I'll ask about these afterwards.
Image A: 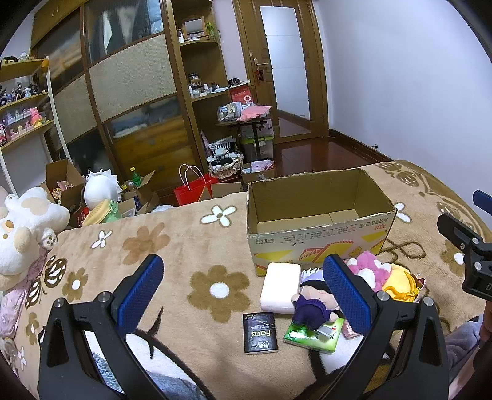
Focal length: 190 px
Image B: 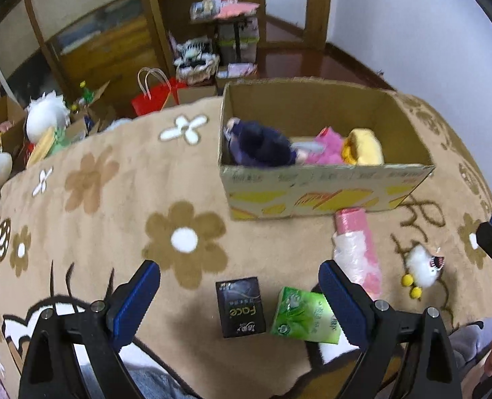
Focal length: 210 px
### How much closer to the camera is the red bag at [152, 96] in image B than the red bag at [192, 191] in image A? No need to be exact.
23cm

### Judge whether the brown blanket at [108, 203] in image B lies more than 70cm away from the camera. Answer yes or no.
no

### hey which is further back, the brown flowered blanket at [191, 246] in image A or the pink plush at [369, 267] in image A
the brown flowered blanket

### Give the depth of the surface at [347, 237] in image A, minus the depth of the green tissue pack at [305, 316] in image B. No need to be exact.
8cm

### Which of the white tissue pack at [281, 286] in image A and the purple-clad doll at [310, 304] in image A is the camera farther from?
the white tissue pack

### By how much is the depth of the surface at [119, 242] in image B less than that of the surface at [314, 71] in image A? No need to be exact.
138cm

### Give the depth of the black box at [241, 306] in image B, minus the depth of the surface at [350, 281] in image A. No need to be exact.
12cm

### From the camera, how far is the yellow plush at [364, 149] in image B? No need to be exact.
24cm

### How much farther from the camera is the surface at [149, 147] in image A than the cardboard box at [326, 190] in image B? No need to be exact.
111cm

